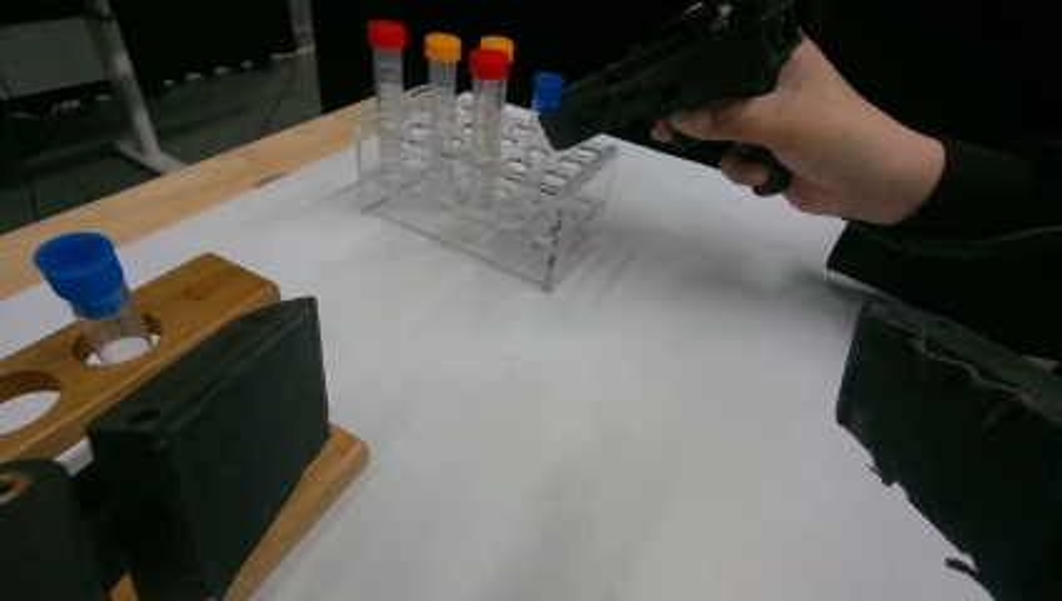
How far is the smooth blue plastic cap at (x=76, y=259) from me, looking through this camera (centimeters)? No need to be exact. 14 centimeters
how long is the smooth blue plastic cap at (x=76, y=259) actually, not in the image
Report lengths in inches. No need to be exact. 1 inch
